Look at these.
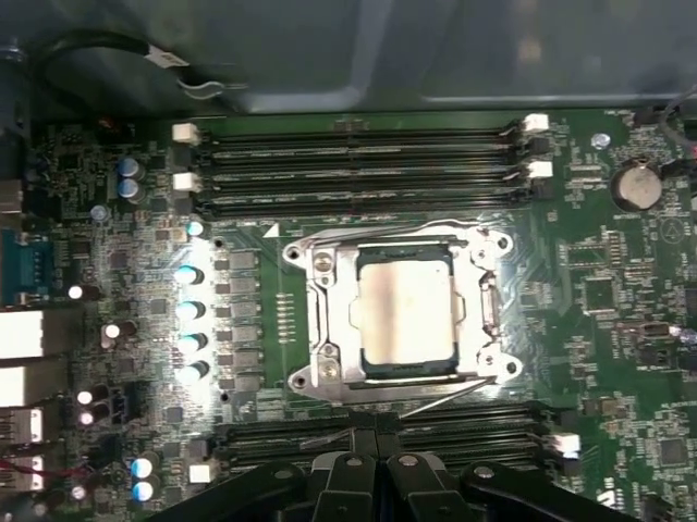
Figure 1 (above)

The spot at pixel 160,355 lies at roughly 7.3 inches from the camera.
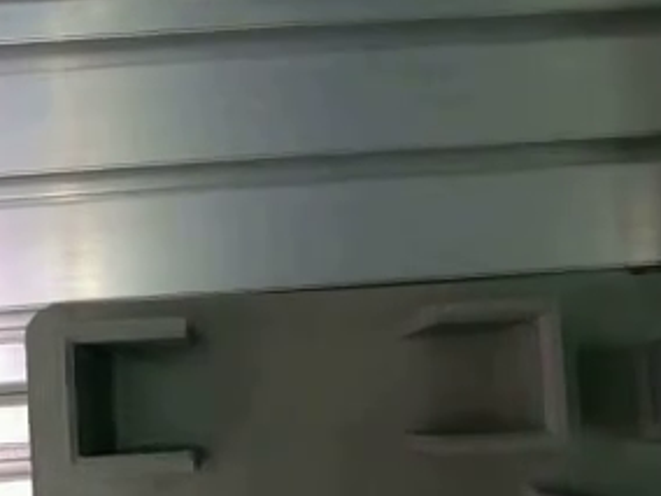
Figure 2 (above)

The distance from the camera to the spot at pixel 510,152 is 11.4 inches.
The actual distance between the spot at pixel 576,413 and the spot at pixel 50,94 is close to 7.1 inches.
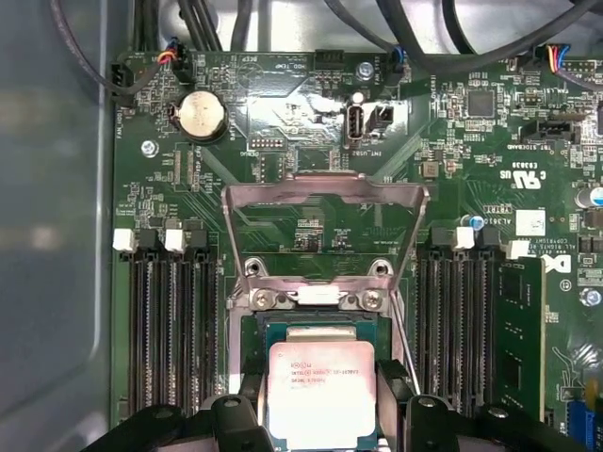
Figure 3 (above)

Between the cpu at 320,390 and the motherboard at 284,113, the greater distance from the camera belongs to the motherboard.
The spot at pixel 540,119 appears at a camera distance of 6.6 inches.
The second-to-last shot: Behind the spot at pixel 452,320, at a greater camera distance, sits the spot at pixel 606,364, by 1.6 inches.
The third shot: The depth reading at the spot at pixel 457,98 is 6.6 inches.
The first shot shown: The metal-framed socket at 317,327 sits 7.4 inches from the camera.
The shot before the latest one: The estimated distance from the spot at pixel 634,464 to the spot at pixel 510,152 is 3.9 inches.
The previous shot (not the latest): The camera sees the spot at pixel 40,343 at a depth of 10.1 inches.
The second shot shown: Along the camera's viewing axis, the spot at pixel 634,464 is 10.7 inches out.
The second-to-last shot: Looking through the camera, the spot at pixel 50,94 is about 10.8 inches away.
